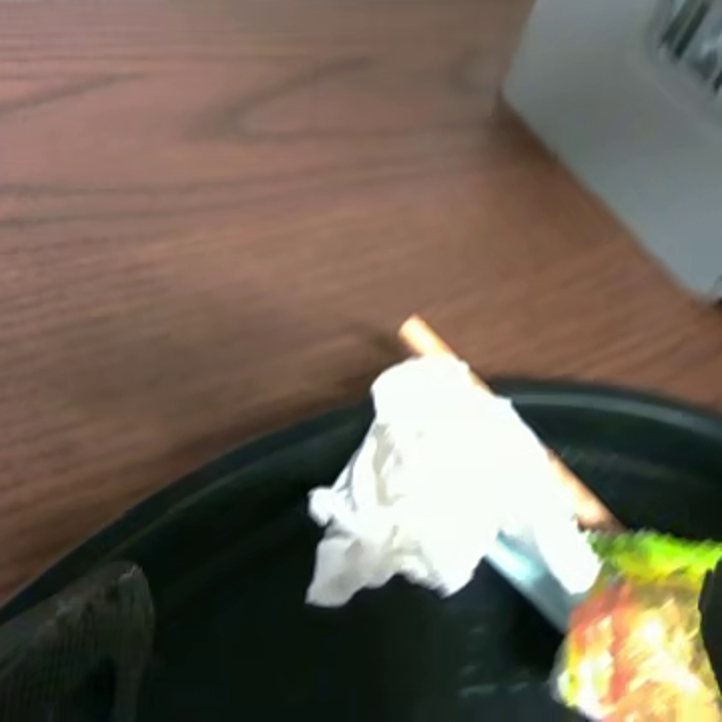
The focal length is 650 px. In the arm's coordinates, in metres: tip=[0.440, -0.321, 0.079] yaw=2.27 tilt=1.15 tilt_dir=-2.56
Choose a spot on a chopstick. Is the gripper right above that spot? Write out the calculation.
Chopstick: pixel (418, 337)
Where the gripper would land: (340, 702)
Error right in the picture ~ 0.009 m
Error up in the picture ~ 0.092 m
Picture right, in the arm's axes = (cos(yaw), sin(yaw)) = (cos(2.27), sin(2.27)) = (-0.644, 0.765)
Picture up, in the arm's axes = (-sin(yaw), cos(yaw)) = (-0.765, -0.644)
Move = error right * picture right + error up * picture up = 0.009 * (-0.644, 0.765) + 0.092 * (-0.765, -0.644) = (-0.076, -0.052) m
New position = tip + move = (0.440, -0.321) + (-0.076, -0.052) = (0.364, -0.373) m
Distance to move = sqrt((-0.076)**2 + (-0.052)**2) = 0.092 m
Lined up (within 0.02 m)? 0.092 >= 0.02, so no
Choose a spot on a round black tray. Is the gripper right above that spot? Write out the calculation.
Round black tray: pixel (410, 654)
Where the gripper would land: (340, 702)
Error right in the picture ~ 0.017 m
Error up in the picture ~ 0.012 m
Picture right, in the arm's axes = (cos(yaw), sin(yaw)) = (cos(2.27), sin(2.27)) = (-0.644, 0.765)
Picture up, in the arm's axes = (-sin(yaw), cos(yaw)) = (-0.765, -0.644)
Move = error right * picture right + error up * picture up = 0.017 * (-0.644, 0.765) + 0.012 * (-0.765, -0.644) = (-0.020, 0.005) m
New position = tip + move = (0.440, -0.321) + (-0.020, 0.005) = (0.420, -0.316) m
Distance to move = sqrt((-0.020)**2 + 0.005**2) = 0.021 m
Lined up (within 0.02 m)? 0.021 >= 0.02, so no
